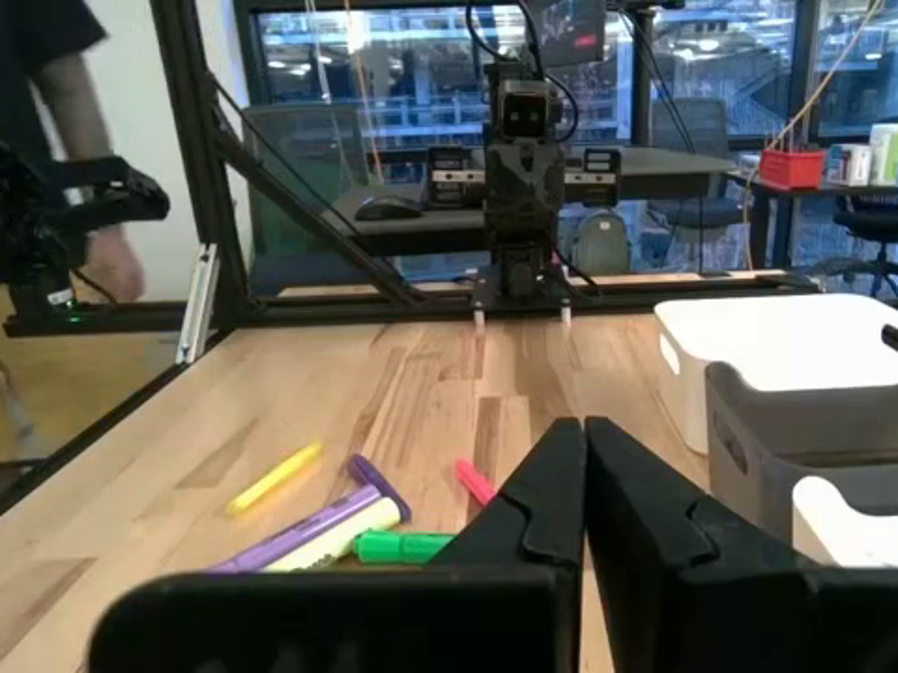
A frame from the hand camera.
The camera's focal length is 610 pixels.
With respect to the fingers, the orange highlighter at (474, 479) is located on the left.
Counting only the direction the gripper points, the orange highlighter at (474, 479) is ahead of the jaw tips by 26.8 centimetres.
